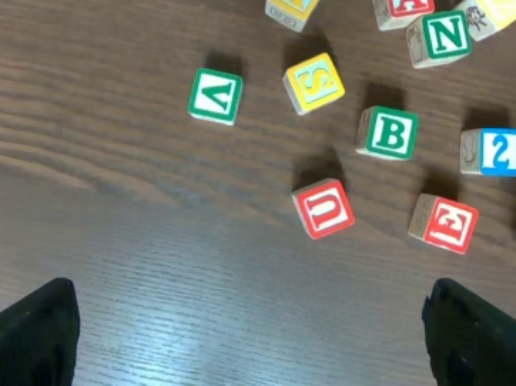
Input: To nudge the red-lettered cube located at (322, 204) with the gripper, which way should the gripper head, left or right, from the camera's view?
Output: right
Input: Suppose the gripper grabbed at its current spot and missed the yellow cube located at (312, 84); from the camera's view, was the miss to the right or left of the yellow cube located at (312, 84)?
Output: left
